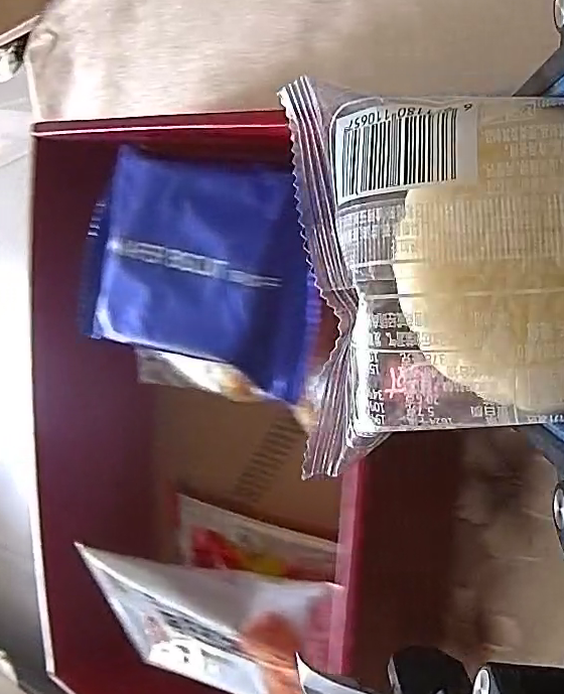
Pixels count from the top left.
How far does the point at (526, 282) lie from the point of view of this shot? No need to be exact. 106 millimetres
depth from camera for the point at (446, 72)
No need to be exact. 244 millimetres
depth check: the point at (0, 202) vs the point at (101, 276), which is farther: the point at (0, 202)
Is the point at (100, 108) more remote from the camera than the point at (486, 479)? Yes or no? yes
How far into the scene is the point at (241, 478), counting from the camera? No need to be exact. 330 millimetres
